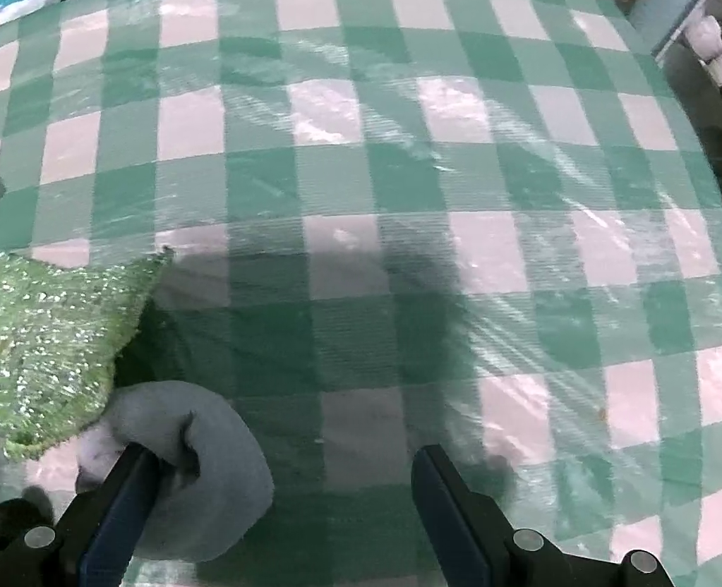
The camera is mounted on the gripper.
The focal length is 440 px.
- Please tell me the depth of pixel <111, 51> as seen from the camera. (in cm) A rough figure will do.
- 17 centimetres
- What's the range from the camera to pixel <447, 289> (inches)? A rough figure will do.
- 7 inches
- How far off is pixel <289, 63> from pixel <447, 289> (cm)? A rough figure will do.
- 12 centimetres
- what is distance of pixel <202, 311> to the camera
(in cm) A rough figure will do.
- 15 centimetres
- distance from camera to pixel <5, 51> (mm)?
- 159 millimetres
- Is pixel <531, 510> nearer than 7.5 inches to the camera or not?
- Yes
